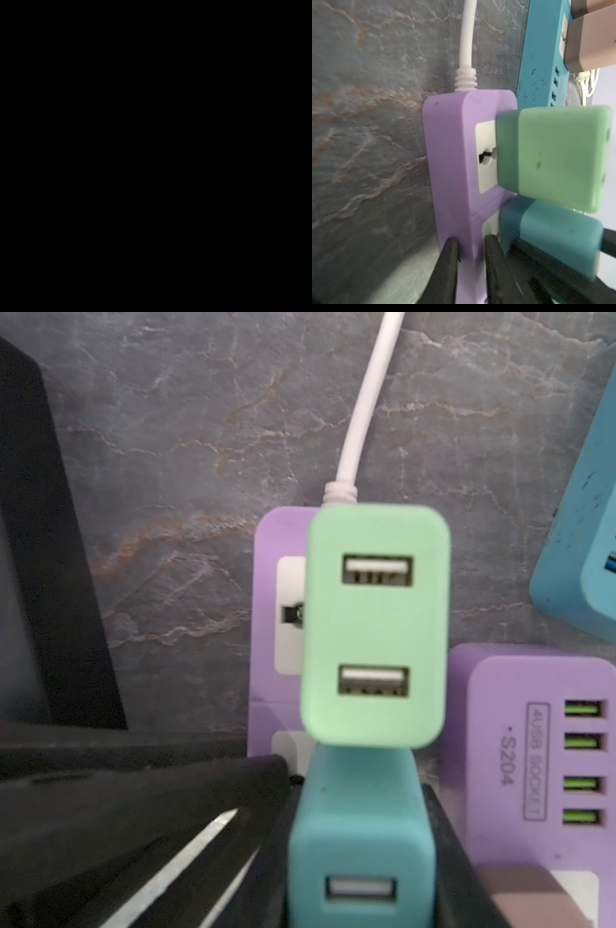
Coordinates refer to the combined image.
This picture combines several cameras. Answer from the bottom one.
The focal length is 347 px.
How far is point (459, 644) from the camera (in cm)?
13.7
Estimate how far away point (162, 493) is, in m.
0.136
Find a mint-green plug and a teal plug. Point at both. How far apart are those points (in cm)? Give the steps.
Mint-green plug: pixel (373, 626), depth ≈ 5.7 cm
Teal plug: pixel (358, 823), depth ≈ 6.0 cm
Offset across the image ≈ 3.2 cm
Depth offset = 6.0 - 5.7 = 0.3 cm
Distance = sqrt(offset across the image^2 + depth offset^2) = sqrt(3.2^2 + 0.3^2) = 3.2 cm
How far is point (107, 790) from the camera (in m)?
0.070
